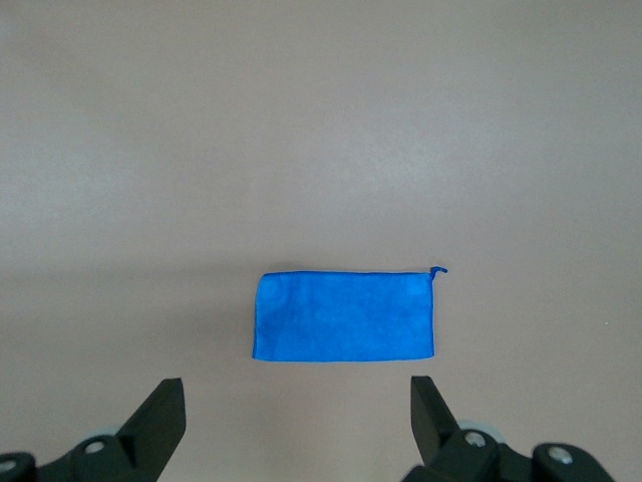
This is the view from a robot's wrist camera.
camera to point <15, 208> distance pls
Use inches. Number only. 25.6
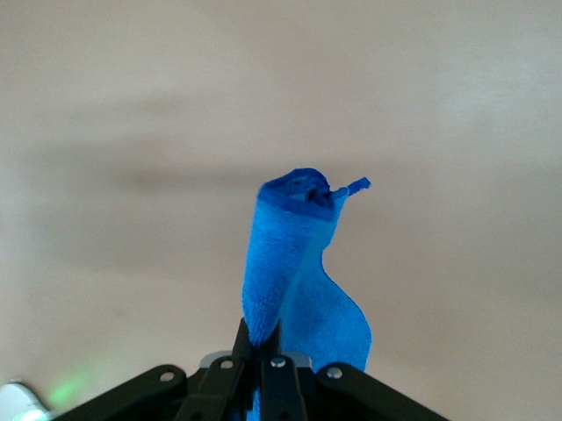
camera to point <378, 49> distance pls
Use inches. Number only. 16.4
